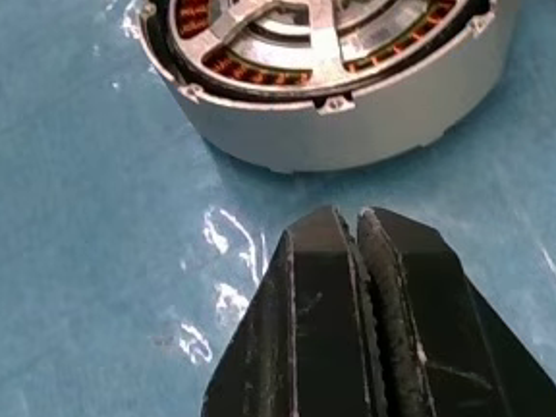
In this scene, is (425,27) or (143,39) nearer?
(425,27)

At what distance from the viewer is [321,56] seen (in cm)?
16.9

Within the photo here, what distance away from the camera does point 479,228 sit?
0.174 m

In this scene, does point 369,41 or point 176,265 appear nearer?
point 369,41

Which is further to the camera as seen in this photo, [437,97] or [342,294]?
[437,97]

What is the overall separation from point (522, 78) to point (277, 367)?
14.6 centimetres

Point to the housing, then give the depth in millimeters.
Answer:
[329,14], 175 millimeters

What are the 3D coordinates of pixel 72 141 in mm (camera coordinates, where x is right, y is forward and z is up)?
(-60, 222, 19)

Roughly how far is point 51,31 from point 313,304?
8.12 inches

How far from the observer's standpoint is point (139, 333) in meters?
0.183

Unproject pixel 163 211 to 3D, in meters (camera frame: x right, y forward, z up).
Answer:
(-0.030, 0.200, -0.001)

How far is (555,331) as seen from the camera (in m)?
0.158

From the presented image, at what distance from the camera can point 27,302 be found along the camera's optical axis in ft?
0.645

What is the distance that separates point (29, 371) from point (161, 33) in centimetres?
8.9

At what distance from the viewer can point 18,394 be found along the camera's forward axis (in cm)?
18.3

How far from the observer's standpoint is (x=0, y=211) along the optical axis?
21.5cm

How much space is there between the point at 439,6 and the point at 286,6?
36 mm

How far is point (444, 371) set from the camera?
6.8 cm
